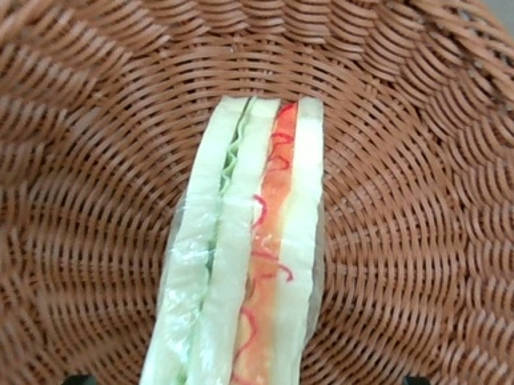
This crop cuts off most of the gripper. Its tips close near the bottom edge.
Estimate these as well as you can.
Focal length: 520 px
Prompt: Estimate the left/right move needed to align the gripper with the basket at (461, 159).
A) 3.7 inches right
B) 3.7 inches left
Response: A

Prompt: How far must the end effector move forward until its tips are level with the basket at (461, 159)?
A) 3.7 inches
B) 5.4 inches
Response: A

